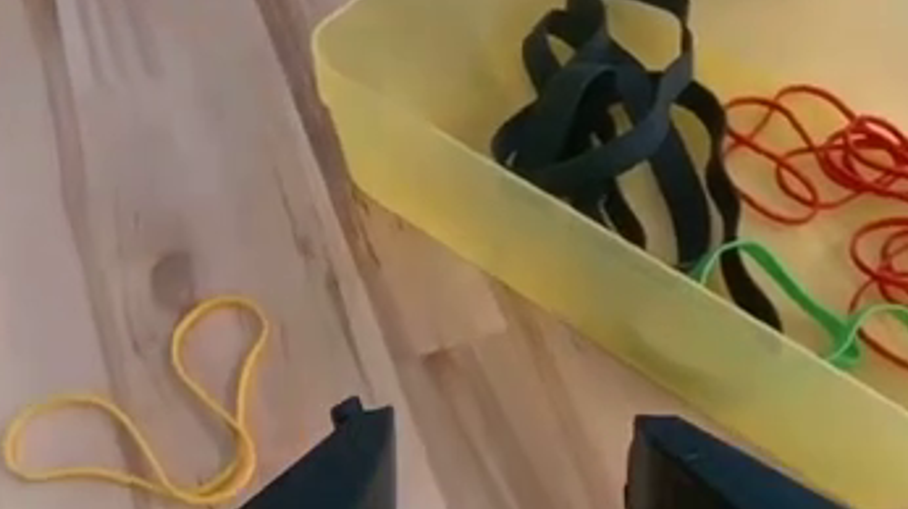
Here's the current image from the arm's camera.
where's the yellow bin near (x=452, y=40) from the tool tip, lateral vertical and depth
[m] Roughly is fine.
0.01 left, 0.03 up, 0.30 forward
